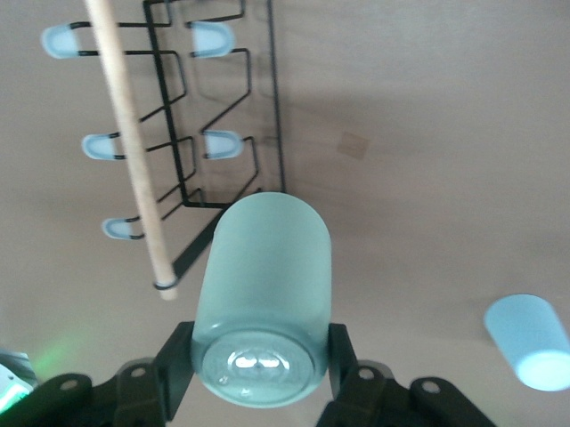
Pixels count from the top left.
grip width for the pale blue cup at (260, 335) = 5cm
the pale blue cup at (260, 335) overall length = 10cm
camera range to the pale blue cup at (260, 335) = 12cm
